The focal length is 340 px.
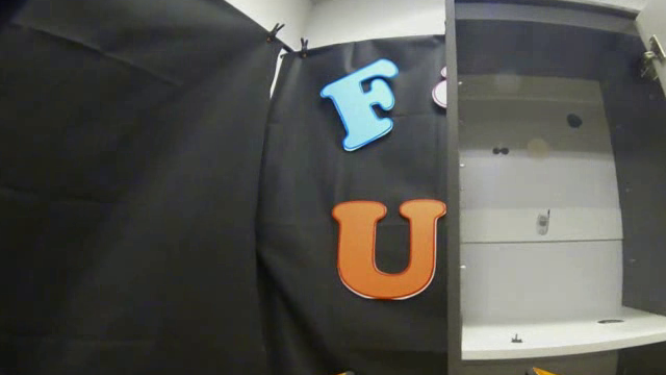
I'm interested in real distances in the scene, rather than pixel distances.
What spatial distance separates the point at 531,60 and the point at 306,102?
0.72 metres

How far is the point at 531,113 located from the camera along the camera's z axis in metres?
0.60

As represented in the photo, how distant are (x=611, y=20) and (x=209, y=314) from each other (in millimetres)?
1131

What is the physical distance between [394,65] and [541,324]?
96.3 centimetres

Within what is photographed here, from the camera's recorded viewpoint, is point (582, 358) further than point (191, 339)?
No

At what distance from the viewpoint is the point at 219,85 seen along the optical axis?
0.93m

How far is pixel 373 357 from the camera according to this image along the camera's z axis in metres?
0.74

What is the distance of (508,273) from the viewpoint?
1.751 feet

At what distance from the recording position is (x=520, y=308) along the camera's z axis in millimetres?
507

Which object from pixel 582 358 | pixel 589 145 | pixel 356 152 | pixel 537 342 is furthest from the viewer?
pixel 356 152

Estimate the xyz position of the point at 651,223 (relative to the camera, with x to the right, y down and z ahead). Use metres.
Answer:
(0.504, 0.050, 0.350)

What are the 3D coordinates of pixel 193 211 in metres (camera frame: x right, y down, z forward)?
(-0.374, 0.058, 0.824)

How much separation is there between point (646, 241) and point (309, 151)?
899mm

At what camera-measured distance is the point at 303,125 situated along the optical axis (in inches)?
41.48

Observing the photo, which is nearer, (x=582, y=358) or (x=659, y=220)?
(x=659, y=220)

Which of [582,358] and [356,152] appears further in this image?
[356,152]

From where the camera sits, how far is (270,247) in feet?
3.05

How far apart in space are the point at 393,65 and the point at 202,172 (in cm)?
69.5

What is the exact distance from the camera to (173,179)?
2.611 ft

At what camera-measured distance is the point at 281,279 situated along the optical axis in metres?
0.89

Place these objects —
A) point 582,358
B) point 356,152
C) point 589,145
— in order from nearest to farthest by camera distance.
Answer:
point 582,358 < point 589,145 < point 356,152

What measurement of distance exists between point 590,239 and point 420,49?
2.880 ft

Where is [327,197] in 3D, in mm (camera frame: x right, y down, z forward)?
(-17, 31, 934)
